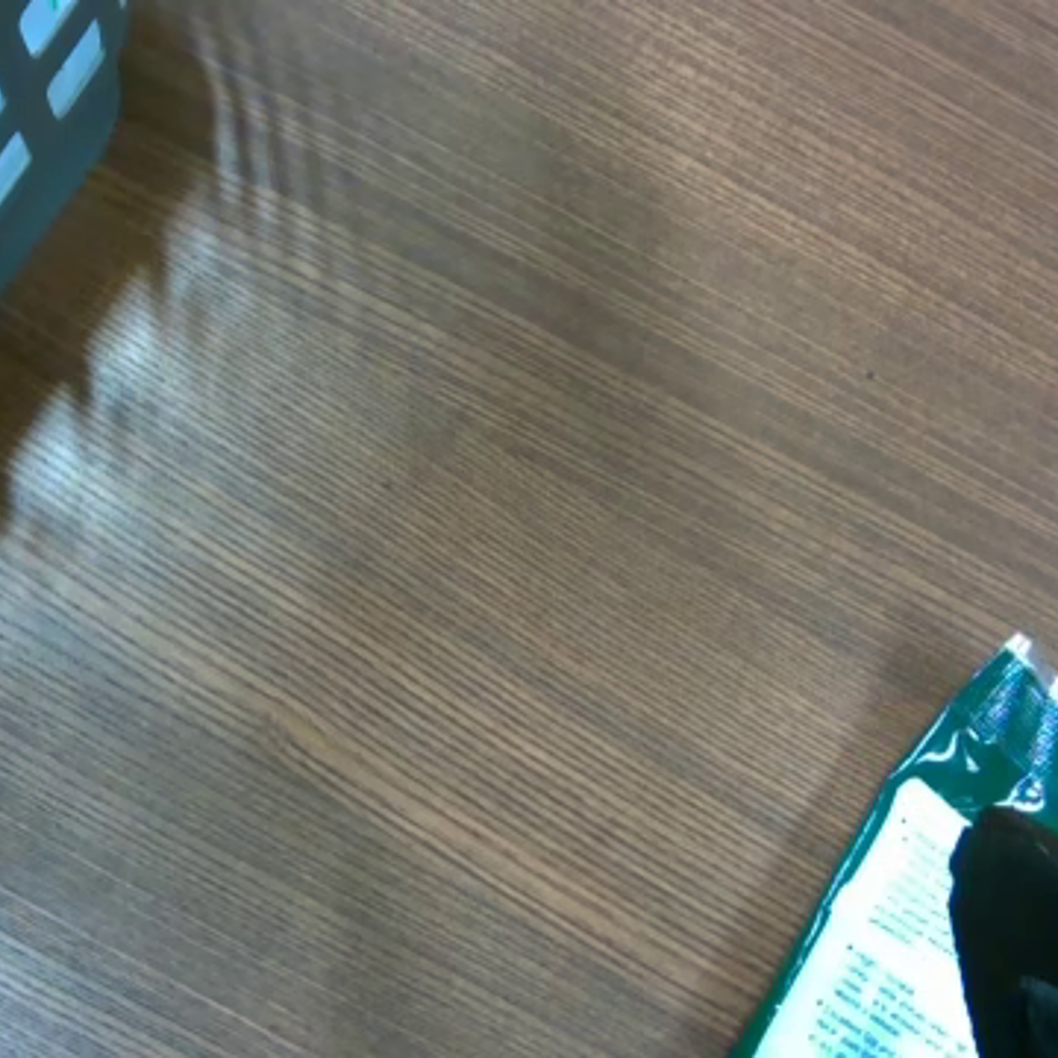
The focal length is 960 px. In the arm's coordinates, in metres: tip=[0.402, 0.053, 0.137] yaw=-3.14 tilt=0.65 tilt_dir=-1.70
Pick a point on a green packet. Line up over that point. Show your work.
Green packet: at (1021, 750)
Spot straight below the gripper: (395, 773)
Error right in the image ≈ 0.164 m
Error up in the image ≈ 0.007 m
Image right, in the arm's axes = (cos(yaw), sin(yaw)) = (cos(-3.14), sin(-3.14)) = (-1.000, -0.002)
Image up, in the arm's axes = (-sin(yaw), cos(yaw)) = (0.002, -1.000)
Move = error right · image right + error up · image up = 0.164 · (-1.000, -0.002) + 0.007 · (0.002, -1.000) = (-0.164, -0.007) m
Target = tip + move = (0.402, 0.053) + (-0.164, -0.007) = (0.238, 0.046) m
Length of the move = √((-0.164)² + (-0.007)²) = 0.164 m
Already lined up (within 0.02 m)? 0.164 ≥ 0.02, so no
